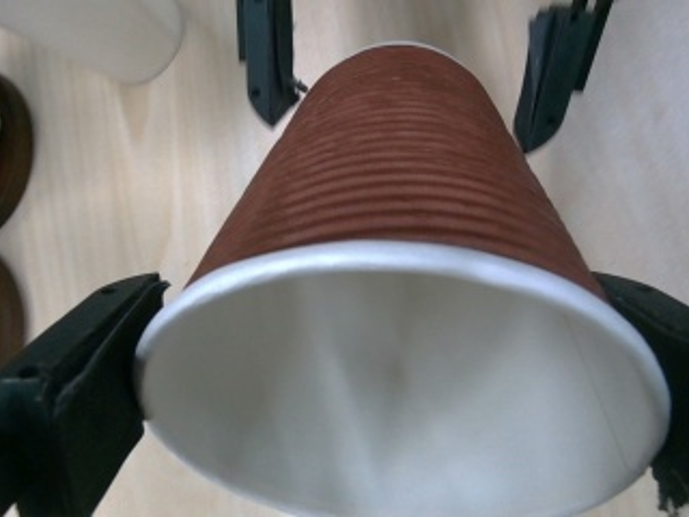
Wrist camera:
### For this image, determine the depth of pixel <74, 281>.
[A] 24.3cm
[B] 14.0cm
[A]

### What's the camera depth reading for pixel <603, 156>?
[A] 40.8cm
[B] 18.7cm
[C] 89.1cm
[B]

### how much further is pixel <651, 143> than the cup at <403, 216> from the cam
[A] 7.0cm
[B] 12.7cm
[B]

### Which is closest to the camera between pixel <222, 46> and pixel <675, 386>?
[A] pixel <222, 46>
[B] pixel <675, 386>
[B]

### distance camera pixel <141, 212>
[A] 12.0cm
[B] 23.6cm
[B]

### So how far away from us is pixel <113, 164> in this picture?
[A] 13.6cm
[B] 43.1cm
[C] 24.2cm
[D] 7.7cm
[C]

